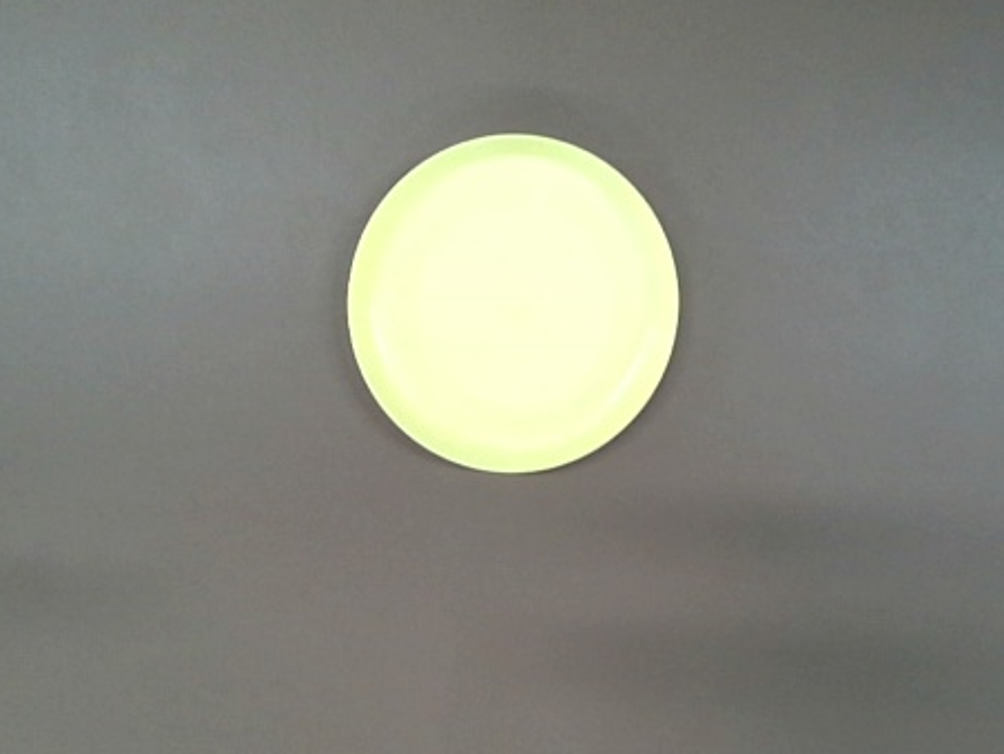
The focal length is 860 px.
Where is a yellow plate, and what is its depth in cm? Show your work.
Location: (513, 282)
Edges: (513, 134), (513, 471)
Apparent size = 471 - 134 = 337 px
Real size: about 18.7 cm
Depth = focal length * real size / apparent size = 860 * 18.7 / 337 = 47.7 cm
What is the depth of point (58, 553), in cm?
52.9
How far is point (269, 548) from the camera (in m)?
0.527
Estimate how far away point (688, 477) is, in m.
0.516
